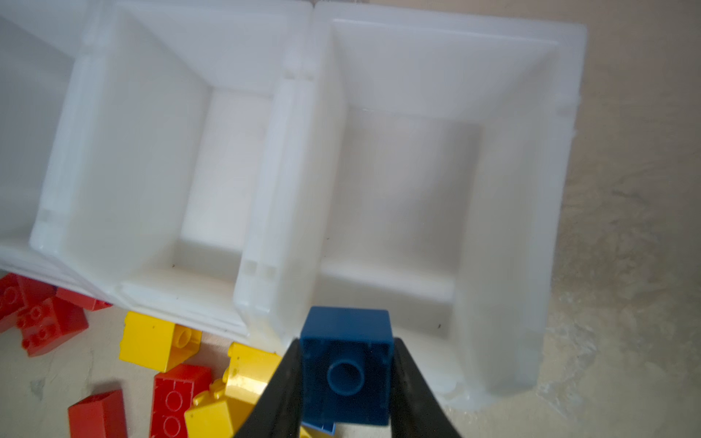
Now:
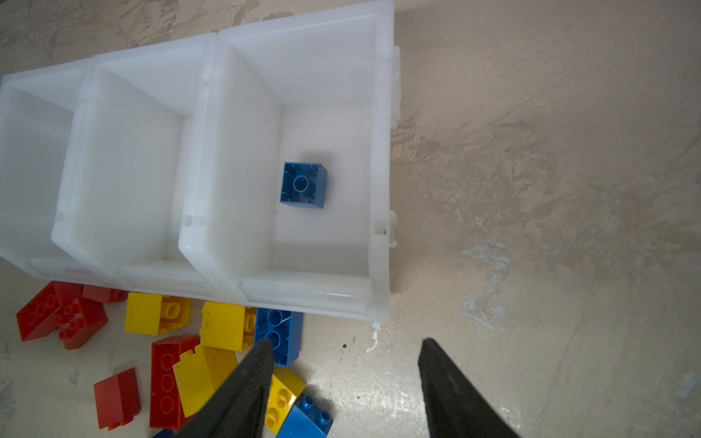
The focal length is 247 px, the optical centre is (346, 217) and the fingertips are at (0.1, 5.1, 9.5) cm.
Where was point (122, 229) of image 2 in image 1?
[126, 233]
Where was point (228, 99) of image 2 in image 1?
[318, 106]
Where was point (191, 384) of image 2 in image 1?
out of view
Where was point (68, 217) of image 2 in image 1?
[56, 219]
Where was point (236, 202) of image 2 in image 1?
[303, 239]
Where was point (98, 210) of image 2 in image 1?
[98, 209]
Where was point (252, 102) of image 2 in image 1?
[333, 106]
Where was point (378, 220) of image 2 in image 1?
[533, 332]
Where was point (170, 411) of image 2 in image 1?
out of view
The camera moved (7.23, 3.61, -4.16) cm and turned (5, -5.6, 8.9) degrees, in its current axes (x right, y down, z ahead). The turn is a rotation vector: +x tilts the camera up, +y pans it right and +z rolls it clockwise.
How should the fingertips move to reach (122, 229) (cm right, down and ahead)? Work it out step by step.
Match in image 1: (126, 233)
Lens distortion: small
With the camera's turn undone = (126, 233) rotated by (-5, 5.6, -8.9) degrees = (169, 283)
Parallax in y = 283 - 229 = 54 px
Pixels from centre = 283 - 217 = 66 px
Depth = (focal length * move down - pixels from centre * move ahead) / parallax = (247 * 3.61 - 66 * (-4.16)) / 54 = (891.67 - (-274.56)) / 54 = 1166.23 / 54 = 21.6 cm
Right of the camera = (x - centre x) * depth / focal length = (122 - 346) * 21.6 / 247 = -19.6 cm
Down from the camera = (y - centre y) * depth / focal length = (229 - 217) * 21.6 / 247 = 1.0 cm
From the fingertips = (right, down, depth) - fingertips = (-19.6, 1.0, 21.6) - (0.1, 5.1, 9.5) = (-19.7, -4.1, 12.1) cm
Would the fingertips close on that exact spot? no
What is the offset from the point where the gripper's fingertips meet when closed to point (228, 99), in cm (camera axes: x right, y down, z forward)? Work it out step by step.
Match in image 1: (318, 106)
Lens distortion: small
With the camera's turn undone = (318, 106) rotated by (-5, 5.6, -8.9) degrees = (328, 135)
Parallax in x = 328 - 228 = 100 px
Pixels from centre = 328 - 346 = -18 px
Depth = (focal length * move right - pixels from centre * move ahead) / parallax = (247 * 7.23 - (-18) * (-4.16)) / 100 = (1785.81 - 74.88) / 100 = 1710.93 / 100 = 17.1 cm
Right of the camera ≈ -8.2 cm
Down from the camera ≈ -7.7 cm
From the fingertips = (right, down, depth) - fingertips = (-8.2, -7.7, 17.1) - (0.1, 5.1, 9.5) = (-8.3, -12.8, 7.6) cm
Would the fingertips close on that exact spot? no
